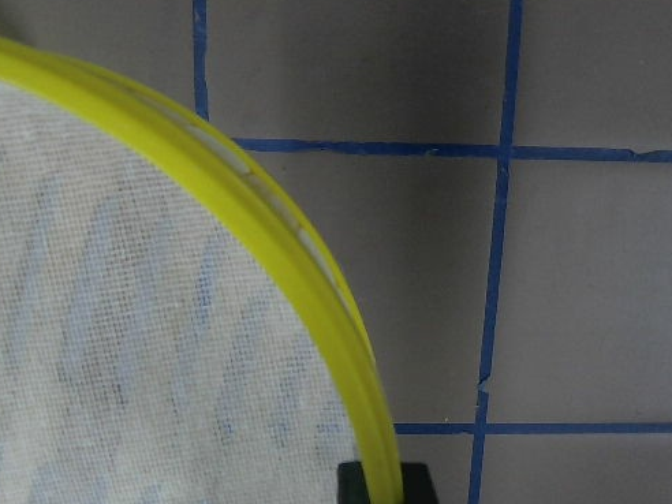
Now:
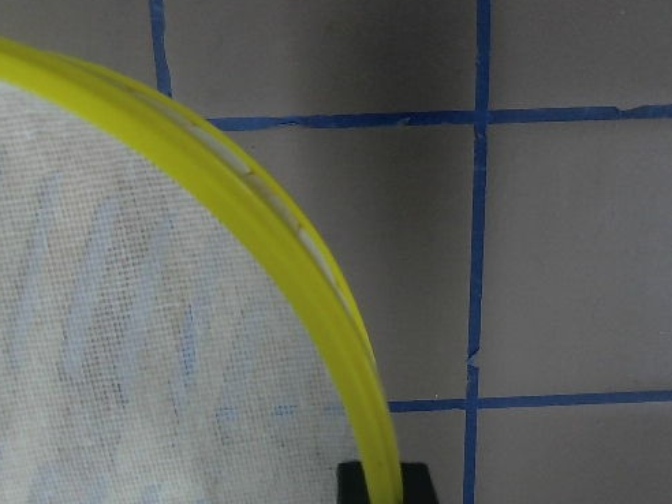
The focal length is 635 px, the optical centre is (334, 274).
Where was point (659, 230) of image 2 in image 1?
[666, 268]
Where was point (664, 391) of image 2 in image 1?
[664, 423]
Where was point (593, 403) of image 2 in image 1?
[596, 433]
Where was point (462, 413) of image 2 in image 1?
[470, 437]
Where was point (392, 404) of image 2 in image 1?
[403, 426]
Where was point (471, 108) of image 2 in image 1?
[496, 143]
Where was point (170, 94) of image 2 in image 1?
[205, 113]
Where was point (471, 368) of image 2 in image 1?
[482, 393]
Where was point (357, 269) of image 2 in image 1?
[377, 292]
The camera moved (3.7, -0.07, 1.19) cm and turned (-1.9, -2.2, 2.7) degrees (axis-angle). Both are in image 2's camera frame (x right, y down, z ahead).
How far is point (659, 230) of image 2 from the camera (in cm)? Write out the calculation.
Match in image 1: (666, 268)
Lens distortion: small
With the camera's turn undone = (666, 268) rotated by (1.9, 2.2, -2.7) degrees = (697, 230)
Parallax in x = 697 - 659 = 38 px
Pixels from centre = 697 - 334 = 363 px
Depth = (focal length * move right - pixels from centre * move ahead) / parallax = (635 * 3.7 - 363 * 1.19) / 38 = (2349.5 - 431.97) / 38 = 1917.53 / 38 = 50.5 cm
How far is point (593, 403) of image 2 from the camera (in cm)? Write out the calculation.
Match in image 1: (596, 433)
Lens distortion: small
With the camera's turn undone = (596, 433) rotated by (1.9, 2.2, -2.7) degrees = (630, 400)
Parallax in x = 630 - 593 = 37 px
Pixels from centre = 630 - 334 = 296 px
Depth = (focal length * move right - pixels from centre * move ahead) / parallax = (635 * 3.7 - 296 * 1.19) / 37 = (2349.5 - 352.24) / 37 = 1997.26 / 37 = 54.0 cm
